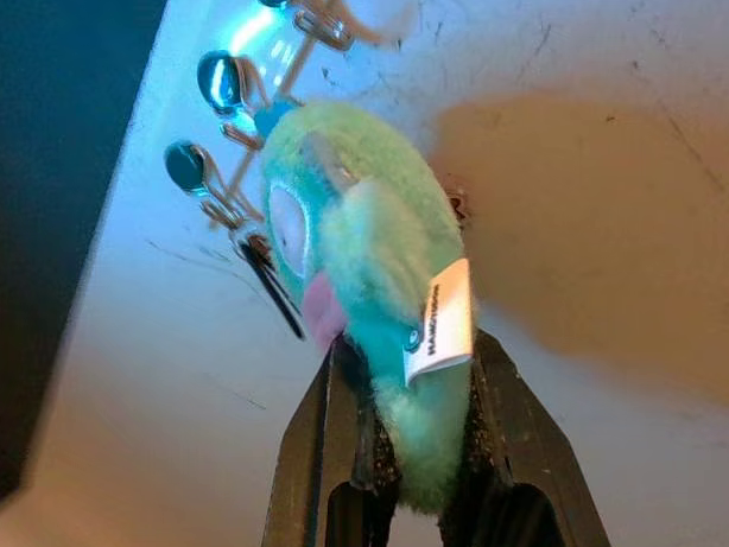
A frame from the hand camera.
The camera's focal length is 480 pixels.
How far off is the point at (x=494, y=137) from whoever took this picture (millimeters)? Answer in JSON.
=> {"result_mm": 137}
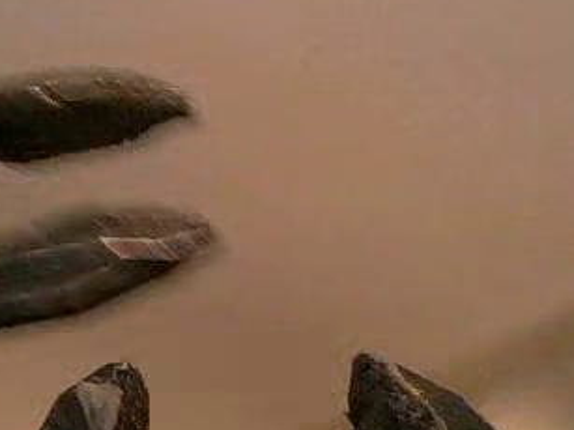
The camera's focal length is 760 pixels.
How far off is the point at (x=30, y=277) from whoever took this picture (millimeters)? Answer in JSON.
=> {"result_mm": 182}
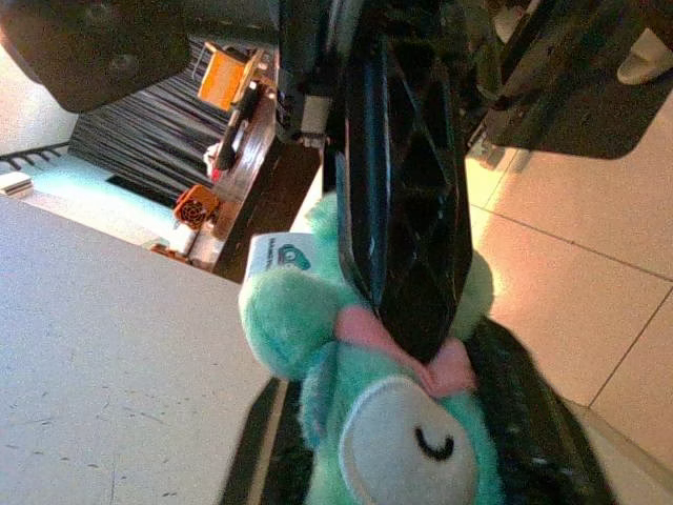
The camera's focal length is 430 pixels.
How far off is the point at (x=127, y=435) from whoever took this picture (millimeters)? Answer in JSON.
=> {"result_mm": 244}
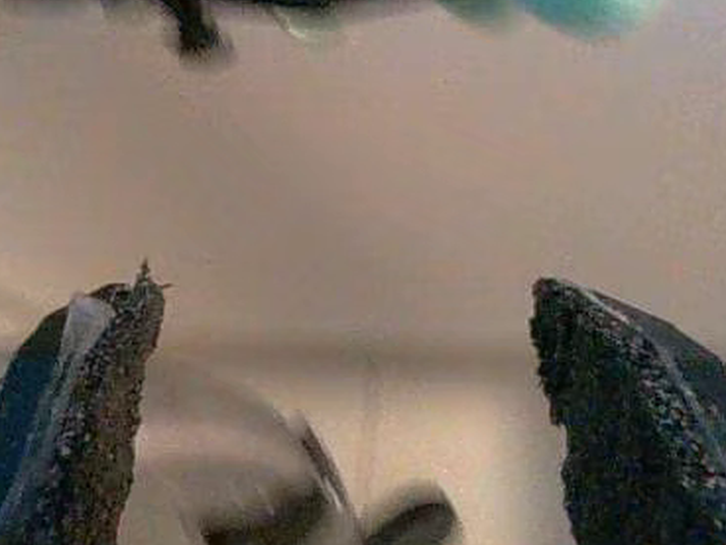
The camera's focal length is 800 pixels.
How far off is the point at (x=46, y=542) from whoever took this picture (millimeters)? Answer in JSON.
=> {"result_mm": 70}
